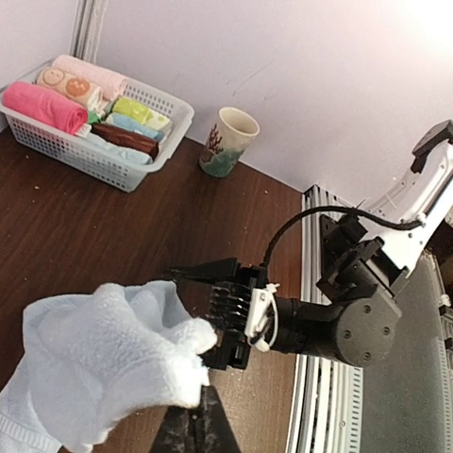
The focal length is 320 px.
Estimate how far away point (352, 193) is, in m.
0.829
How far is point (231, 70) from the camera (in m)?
0.670
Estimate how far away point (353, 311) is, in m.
0.224
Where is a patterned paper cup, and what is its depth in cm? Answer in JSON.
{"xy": [226, 142], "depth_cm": 61.9}
